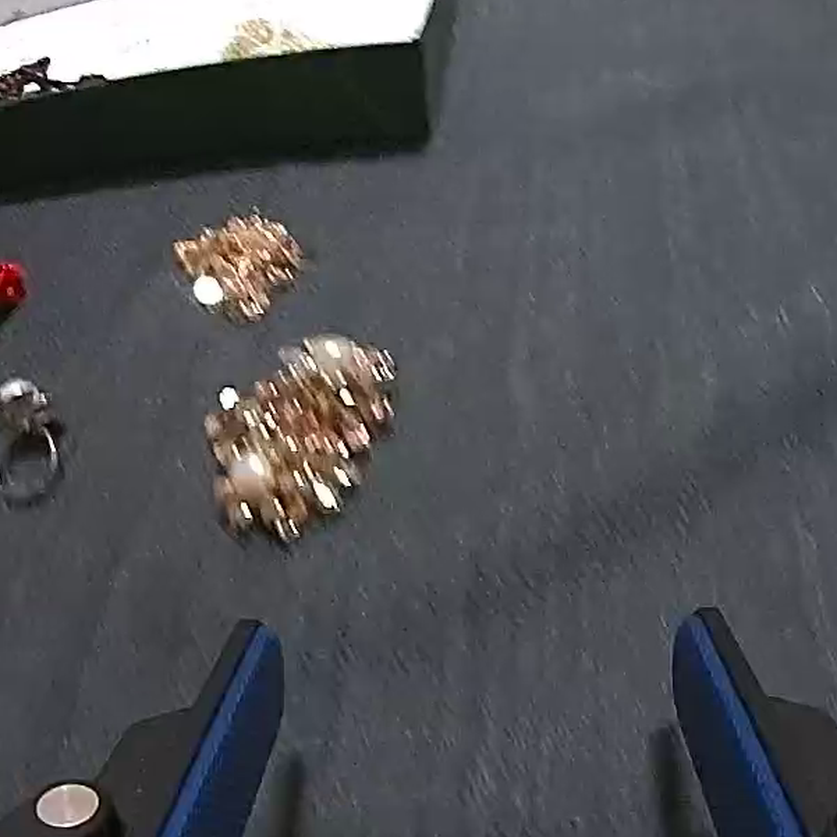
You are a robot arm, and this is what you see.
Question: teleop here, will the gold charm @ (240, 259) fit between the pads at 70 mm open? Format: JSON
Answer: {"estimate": true}

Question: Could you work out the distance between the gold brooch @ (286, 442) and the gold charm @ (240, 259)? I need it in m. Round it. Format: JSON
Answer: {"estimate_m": 0.07}

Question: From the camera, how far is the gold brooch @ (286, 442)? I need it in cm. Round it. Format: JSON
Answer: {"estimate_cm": 17}

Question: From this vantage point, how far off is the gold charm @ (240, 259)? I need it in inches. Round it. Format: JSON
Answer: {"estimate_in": 9}

